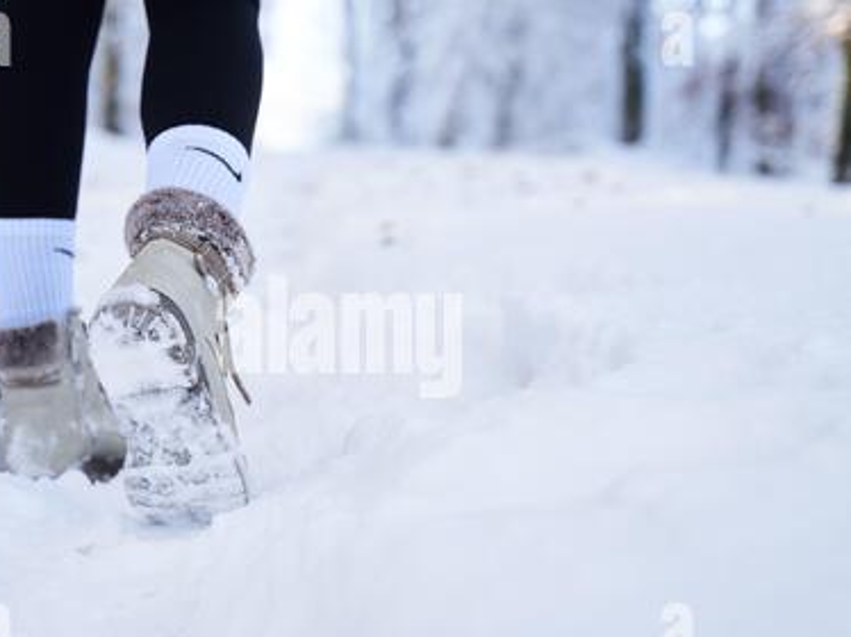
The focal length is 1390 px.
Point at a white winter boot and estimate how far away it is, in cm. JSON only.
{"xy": [176, 356], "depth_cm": 118.1}
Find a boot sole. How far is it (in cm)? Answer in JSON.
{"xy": [164, 415], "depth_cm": 119.9}
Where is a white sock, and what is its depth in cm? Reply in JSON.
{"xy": [30, 269], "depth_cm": 131.4}
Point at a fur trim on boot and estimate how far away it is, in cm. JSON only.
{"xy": [194, 233], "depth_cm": 123.6}
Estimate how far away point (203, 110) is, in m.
1.259
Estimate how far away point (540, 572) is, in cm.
99.9
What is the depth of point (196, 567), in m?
1.171
